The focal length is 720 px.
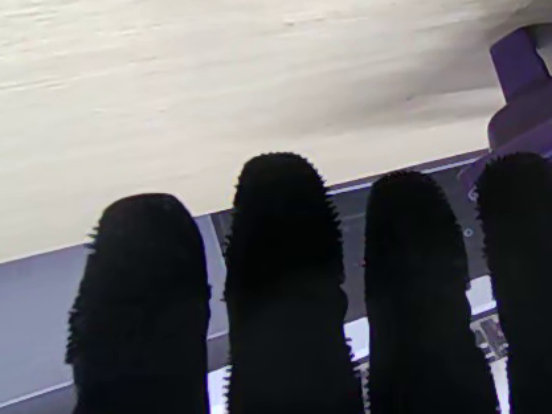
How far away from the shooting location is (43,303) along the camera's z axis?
56.7 cm

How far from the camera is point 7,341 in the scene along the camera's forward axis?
21.98 inches

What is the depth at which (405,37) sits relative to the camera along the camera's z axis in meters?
0.292

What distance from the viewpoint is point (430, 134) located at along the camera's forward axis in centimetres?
47.3
